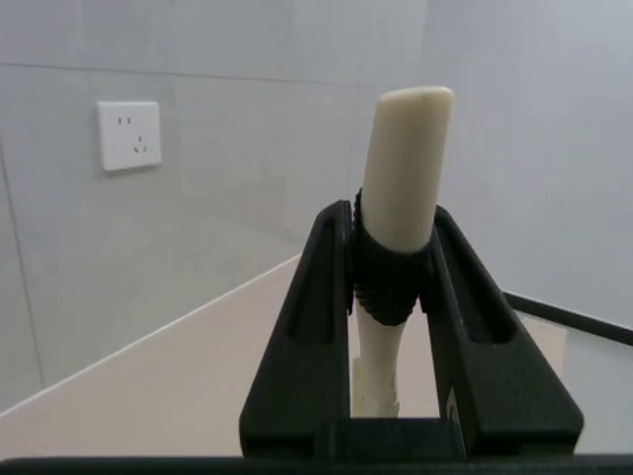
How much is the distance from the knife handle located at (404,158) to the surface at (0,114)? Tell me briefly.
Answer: Around 55.6 centimetres.
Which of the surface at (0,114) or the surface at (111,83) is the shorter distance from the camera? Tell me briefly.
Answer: Closer: the surface at (0,114)
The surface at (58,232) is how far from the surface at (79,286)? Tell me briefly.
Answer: About 8.3 centimetres apart.
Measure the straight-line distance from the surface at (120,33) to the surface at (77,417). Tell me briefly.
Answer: Straight line: 49.3 centimetres.
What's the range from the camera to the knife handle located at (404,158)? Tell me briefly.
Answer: Somewhere near 8.2 centimetres.
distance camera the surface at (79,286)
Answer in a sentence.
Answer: It's 61.4 centimetres away.
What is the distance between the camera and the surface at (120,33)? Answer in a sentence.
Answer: Its depth is about 59.0 centimetres.
